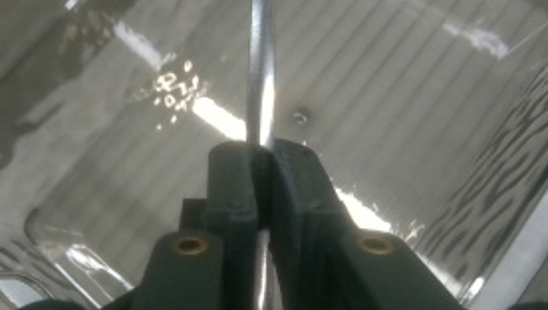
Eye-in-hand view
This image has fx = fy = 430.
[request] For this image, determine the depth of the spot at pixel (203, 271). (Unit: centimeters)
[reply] 5.2 cm.
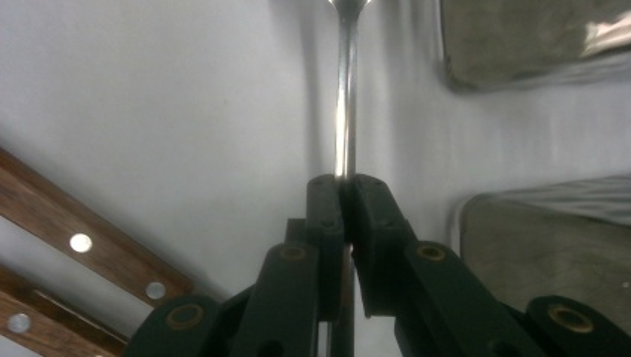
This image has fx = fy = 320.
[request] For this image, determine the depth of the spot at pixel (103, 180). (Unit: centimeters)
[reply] 11.0 cm.
